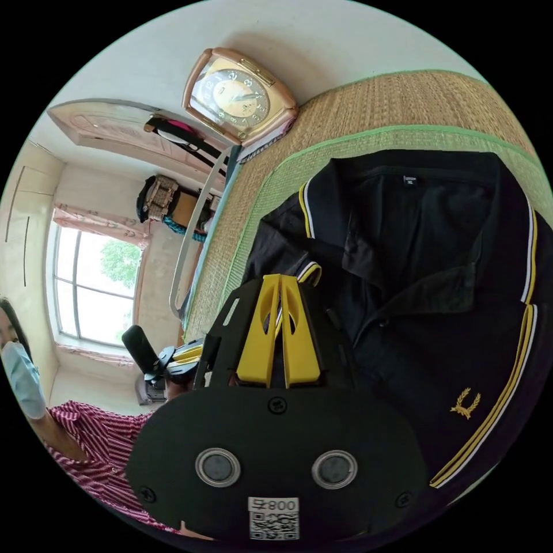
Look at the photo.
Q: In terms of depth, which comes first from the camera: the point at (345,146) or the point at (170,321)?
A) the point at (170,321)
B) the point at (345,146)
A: B
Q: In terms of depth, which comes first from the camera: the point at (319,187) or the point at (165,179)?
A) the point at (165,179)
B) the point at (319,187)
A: B
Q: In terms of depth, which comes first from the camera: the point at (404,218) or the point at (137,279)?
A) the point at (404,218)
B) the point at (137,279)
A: A
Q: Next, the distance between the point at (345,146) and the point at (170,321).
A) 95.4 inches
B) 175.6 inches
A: B
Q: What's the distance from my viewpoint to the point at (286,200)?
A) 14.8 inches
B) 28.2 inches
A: A
